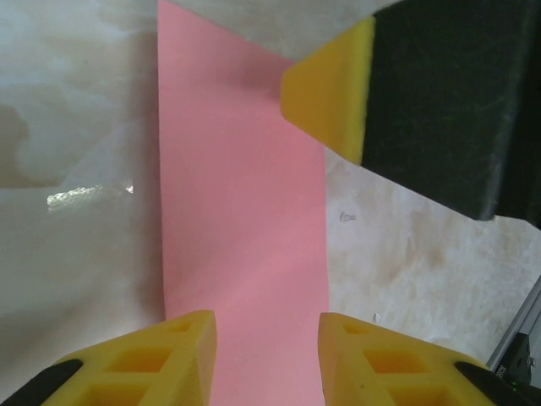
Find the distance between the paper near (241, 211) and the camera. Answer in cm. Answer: approx. 13.9 cm
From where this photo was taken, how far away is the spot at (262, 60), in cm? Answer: approx. 14.5 cm
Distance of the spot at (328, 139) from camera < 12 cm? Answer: yep
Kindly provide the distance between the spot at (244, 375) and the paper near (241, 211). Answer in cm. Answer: approx. 7.1 cm
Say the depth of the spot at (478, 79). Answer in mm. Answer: approx. 62 mm
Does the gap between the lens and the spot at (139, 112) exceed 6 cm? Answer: yep
